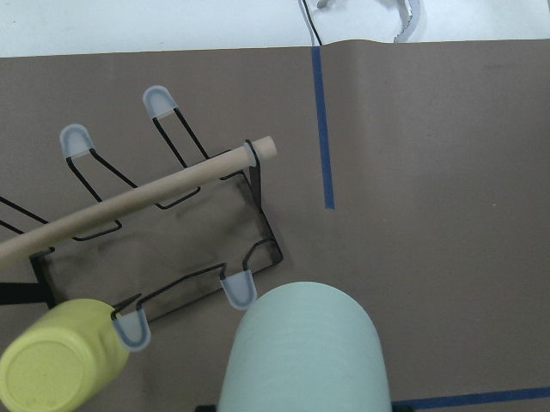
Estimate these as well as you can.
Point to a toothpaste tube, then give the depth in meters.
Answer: This photo doesn't show any toothpaste tube.
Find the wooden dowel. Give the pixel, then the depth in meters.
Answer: x=130, y=202, 0.242 m
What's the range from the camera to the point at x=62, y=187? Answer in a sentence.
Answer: The point at x=62, y=187 is at a depth of 0.421 m.
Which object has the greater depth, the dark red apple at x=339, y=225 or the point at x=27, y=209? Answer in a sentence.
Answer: No dark red apple in view, so I can't say.
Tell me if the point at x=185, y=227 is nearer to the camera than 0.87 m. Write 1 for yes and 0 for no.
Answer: 1
